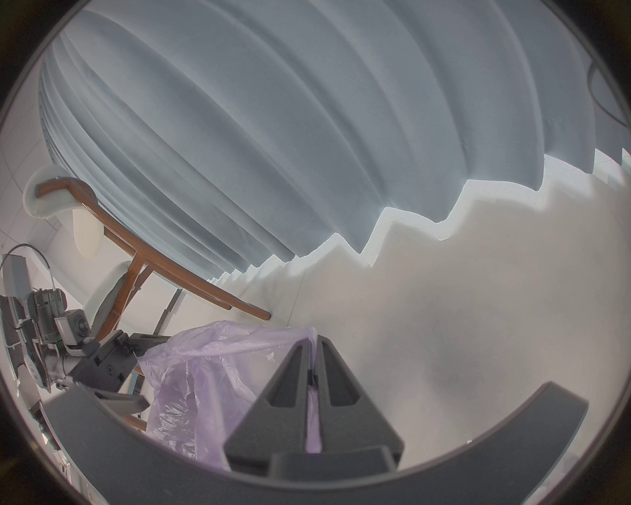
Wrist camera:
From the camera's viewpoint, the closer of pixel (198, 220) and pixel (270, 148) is pixel (270, 148).
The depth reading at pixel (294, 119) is 0.25 m.
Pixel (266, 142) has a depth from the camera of 0.23 m.
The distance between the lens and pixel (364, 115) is 0.22 m.
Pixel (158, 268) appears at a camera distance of 0.51 m.
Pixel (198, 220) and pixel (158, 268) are 0.27 m apart.
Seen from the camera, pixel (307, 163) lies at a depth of 0.27 m.
